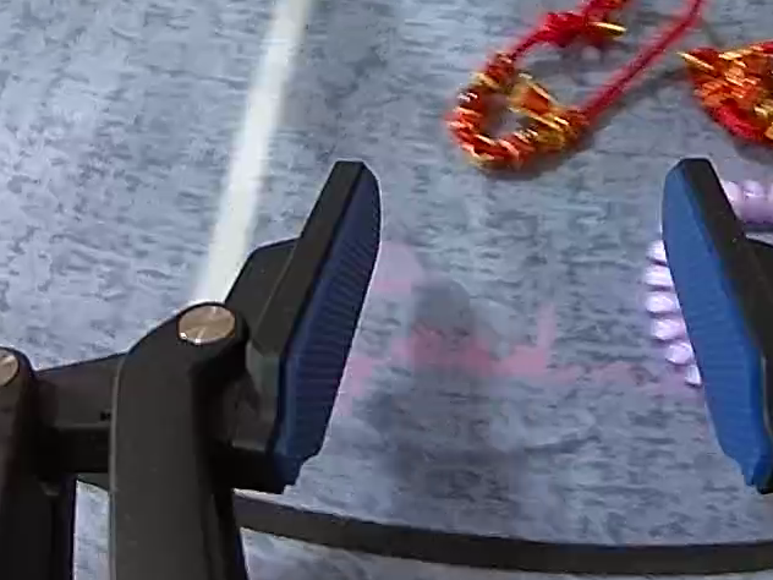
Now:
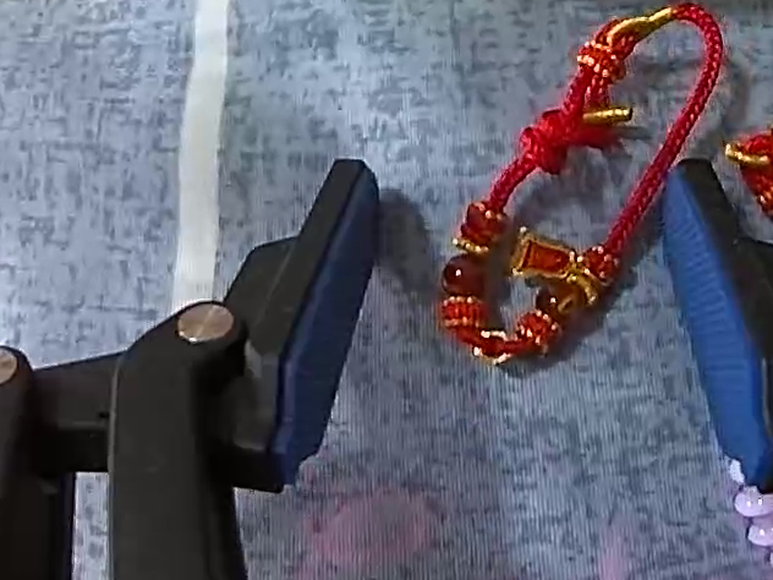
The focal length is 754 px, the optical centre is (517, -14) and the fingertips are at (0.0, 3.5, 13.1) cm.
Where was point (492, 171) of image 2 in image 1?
[512, 36]
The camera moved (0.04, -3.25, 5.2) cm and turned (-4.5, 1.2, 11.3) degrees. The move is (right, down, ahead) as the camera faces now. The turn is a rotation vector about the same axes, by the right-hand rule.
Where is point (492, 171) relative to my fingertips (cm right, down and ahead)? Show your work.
In image 1: (512, 36)
Lens distortion: small
Without the rotation = (512, 36) rotated by (4.5, -1.2, -11.3) degrees = (500, -21)
Parallax in y = -21 - 171 = -192 px
Pixels from centre = -21 - (-14) = -7 px
Depth = (focal length × move down - pixels from centre × move ahead) / parallax = (754 × (-3.25) - (-7) × 5.2) / (-192) = (-2450.5 - (-36.4)) / (-192) = -2414.1 / (-192) = 12.6 cm
Right of the camera = (x - centre x) × depth / focal length = (492 - 517) × 12.6 / 754 = -0.4 cm
Down from the camera = (y - centre y) × depth / focal length = (171 - (-14)) × 12.6 / 754 = 3.1 cm
From the fingertips = (right, down, depth) - fingertips = (-0.4, 3.1, 12.6) - (0.0, 3.5, 13.1) = (-0.4, -0.4, -0.5) cm
Between the fingers? yes
